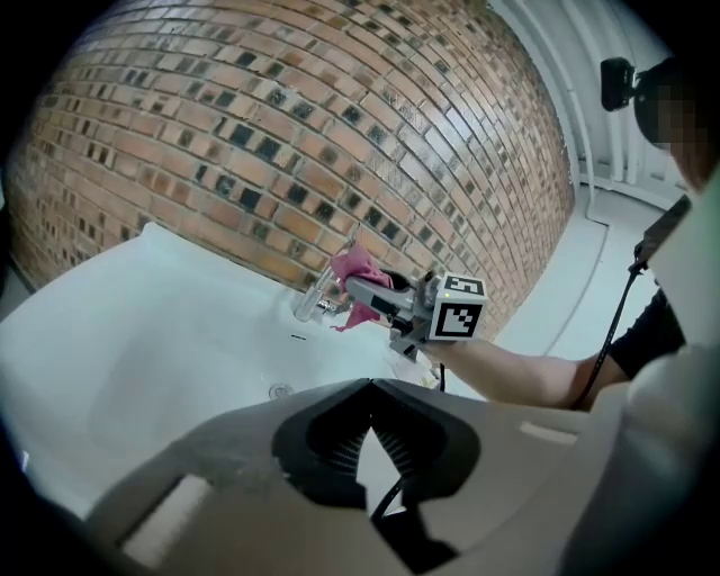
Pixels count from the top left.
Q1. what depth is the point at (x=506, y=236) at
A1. 63.8 centimetres

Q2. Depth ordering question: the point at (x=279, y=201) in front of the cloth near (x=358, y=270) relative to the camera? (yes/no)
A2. no

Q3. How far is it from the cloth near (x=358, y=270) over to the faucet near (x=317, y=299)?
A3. 22.6 centimetres

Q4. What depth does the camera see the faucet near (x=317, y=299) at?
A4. 43.1 centimetres

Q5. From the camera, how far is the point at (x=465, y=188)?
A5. 47.6 centimetres

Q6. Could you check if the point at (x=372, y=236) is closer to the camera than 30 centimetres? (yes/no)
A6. no

